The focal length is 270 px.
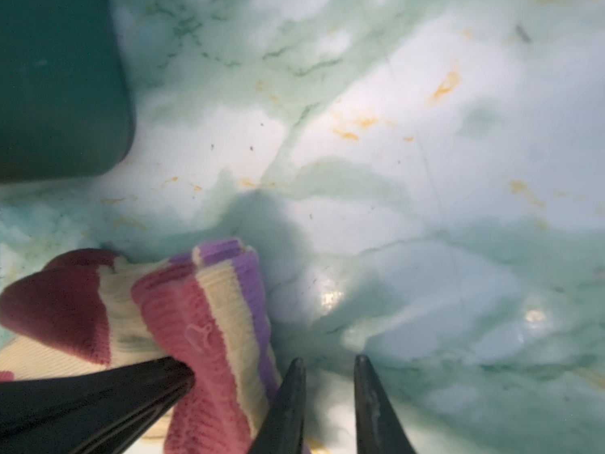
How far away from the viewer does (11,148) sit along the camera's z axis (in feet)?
0.293

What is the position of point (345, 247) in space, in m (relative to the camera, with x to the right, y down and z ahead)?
(0.015, 0.006, 0.090)

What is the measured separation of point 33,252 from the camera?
181 mm

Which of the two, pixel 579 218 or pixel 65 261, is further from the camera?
pixel 65 261

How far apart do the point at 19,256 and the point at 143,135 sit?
140 millimetres

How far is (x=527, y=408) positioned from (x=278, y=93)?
0.389 ft

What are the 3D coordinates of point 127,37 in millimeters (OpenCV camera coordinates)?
(-70, -72, 115)

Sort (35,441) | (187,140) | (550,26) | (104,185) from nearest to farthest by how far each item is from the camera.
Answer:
1. (550,26)
2. (35,441)
3. (187,140)
4. (104,185)

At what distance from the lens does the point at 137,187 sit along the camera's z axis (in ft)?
0.424

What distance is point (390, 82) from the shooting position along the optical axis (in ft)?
0.243

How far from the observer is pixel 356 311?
93 mm

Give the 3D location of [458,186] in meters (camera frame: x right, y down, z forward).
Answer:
(0.044, -0.011, 0.071)

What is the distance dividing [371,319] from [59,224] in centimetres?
17.5

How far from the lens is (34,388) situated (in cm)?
8.6

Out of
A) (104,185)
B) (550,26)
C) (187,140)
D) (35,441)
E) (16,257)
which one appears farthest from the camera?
(16,257)

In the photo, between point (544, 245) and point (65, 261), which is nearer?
point (544, 245)

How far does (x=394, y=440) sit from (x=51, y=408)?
91 millimetres

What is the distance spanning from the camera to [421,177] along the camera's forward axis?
7.5 cm

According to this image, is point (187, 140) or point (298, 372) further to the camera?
point (187, 140)

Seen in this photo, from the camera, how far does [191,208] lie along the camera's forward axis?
118 millimetres

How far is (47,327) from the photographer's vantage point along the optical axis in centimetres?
14.1

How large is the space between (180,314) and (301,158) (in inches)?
2.31

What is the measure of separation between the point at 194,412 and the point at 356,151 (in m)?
0.106
